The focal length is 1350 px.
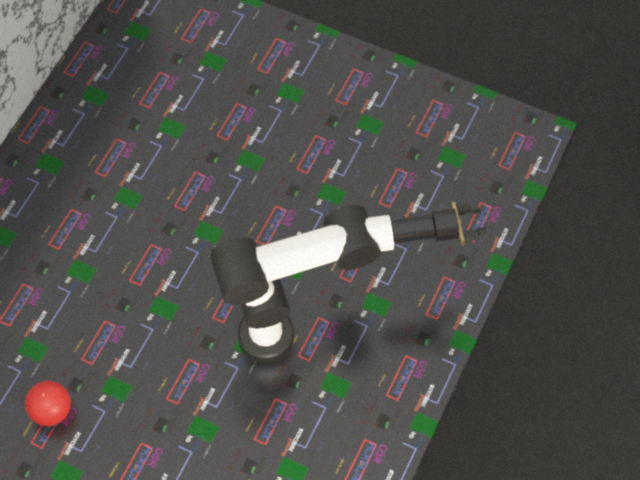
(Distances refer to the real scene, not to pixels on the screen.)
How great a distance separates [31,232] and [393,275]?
2.365 ft

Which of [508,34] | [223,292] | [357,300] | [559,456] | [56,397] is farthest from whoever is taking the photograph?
[508,34]

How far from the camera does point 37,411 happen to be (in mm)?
2431

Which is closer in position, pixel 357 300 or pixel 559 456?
pixel 357 300

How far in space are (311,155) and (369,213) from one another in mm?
178

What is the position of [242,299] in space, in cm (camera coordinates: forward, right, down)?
(228.1, -13.1, 10.1)

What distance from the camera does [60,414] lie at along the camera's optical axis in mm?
2444

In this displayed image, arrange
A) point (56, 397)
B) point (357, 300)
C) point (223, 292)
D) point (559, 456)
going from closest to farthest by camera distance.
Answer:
point (223, 292), point (56, 397), point (357, 300), point (559, 456)

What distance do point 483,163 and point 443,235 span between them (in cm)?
40.4

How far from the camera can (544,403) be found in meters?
3.136

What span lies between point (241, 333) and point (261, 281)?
310 millimetres

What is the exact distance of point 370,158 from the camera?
2745 mm

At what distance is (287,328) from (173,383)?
0.775ft

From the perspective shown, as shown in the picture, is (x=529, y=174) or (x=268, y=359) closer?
(x=268, y=359)

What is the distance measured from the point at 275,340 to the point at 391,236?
1.046 feet

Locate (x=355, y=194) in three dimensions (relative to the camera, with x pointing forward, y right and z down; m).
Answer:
(2.706, 0.071, -0.091)

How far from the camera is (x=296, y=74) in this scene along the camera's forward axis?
2.841m

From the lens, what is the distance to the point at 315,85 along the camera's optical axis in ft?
9.279

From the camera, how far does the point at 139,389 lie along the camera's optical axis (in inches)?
99.15

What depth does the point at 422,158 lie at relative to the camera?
2744 millimetres

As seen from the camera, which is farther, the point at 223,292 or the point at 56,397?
the point at 56,397

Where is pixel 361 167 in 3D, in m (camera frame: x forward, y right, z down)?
(2.735, 0.084, -0.147)

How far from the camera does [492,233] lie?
8.737 ft
